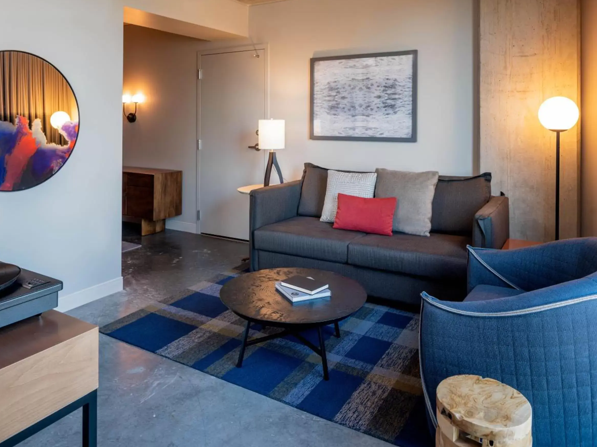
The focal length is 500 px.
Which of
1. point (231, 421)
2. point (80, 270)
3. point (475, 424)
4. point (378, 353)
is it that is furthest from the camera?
point (80, 270)

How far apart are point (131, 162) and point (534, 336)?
17.9 feet

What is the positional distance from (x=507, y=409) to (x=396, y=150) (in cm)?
350

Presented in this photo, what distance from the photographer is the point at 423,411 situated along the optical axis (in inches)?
85.2

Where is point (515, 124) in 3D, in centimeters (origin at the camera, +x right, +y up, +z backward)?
(158, 72, -374)

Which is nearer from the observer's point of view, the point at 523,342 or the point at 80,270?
the point at 523,342

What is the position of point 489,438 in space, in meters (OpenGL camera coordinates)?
(0.38, -0.43, -1.01)

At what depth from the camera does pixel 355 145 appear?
4564mm

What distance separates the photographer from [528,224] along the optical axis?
12.4ft

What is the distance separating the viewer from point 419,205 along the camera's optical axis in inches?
147

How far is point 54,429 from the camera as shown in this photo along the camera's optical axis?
77.0 inches

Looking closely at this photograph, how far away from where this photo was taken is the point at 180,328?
300 centimetres

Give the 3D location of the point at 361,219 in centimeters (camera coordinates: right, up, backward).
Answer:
(46, 3, -374)

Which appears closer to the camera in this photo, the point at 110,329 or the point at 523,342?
the point at 523,342

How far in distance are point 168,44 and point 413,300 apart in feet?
13.2

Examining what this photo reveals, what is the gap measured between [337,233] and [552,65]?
188 centimetres

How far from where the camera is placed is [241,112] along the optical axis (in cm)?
517

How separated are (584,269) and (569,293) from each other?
22.8 inches

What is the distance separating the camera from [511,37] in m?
3.69

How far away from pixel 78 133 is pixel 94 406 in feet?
8.05

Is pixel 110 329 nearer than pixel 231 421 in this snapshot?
No

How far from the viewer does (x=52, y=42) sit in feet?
9.82

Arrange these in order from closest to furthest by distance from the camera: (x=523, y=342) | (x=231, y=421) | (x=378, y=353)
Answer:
1. (x=523, y=342)
2. (x=231, y=421)
3. (x=378, y=353)
